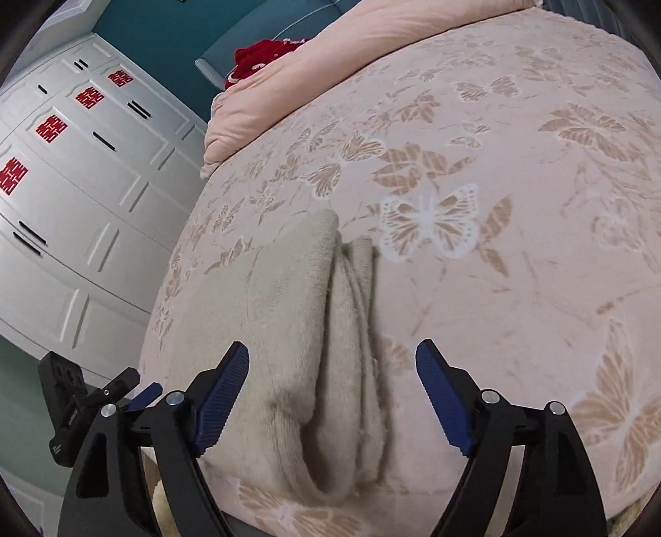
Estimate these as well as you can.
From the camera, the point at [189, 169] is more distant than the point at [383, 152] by 124.1 cm.
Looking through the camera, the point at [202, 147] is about 174.3 cm away.
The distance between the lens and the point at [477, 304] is 17.2 cm.
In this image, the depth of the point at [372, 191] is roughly 31.1 cm.
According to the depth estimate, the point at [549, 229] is 15.7 cm from the camera.
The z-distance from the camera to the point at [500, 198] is 20.0 cm.
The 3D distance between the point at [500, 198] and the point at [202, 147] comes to 214.9 cm.
